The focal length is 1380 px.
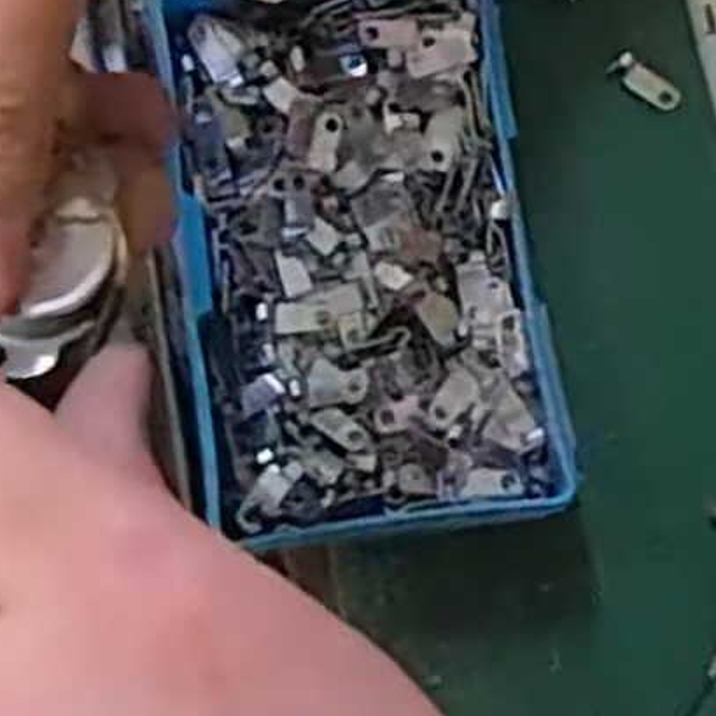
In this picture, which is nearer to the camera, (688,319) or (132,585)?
(132,585)

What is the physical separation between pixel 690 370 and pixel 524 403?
1.67 inches

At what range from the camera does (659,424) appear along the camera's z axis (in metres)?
0.30

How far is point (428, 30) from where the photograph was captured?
0.933ft

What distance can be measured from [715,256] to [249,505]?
11.5 cm

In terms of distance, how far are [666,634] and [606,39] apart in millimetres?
129

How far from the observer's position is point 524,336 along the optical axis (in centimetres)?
28.0

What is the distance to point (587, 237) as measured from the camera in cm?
30.5

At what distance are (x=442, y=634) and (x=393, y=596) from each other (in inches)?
0.51

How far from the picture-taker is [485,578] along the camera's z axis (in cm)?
29.0

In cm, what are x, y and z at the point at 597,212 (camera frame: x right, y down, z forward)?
(5.3, -3.2, 30.5)

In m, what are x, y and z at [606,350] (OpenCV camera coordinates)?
(0.054, -0.002, 0.301)

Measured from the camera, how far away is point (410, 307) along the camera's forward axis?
0.29m

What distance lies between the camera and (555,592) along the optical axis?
286 mm

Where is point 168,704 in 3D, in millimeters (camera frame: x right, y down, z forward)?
(-19, 34, 138)

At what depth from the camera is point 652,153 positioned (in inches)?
11.95

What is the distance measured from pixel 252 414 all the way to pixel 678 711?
10.0cm

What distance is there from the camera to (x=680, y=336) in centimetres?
29.8

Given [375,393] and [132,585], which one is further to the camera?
[375,393]

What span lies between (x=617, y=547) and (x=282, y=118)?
4.47 inches

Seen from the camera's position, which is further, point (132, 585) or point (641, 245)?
point (641, 245)
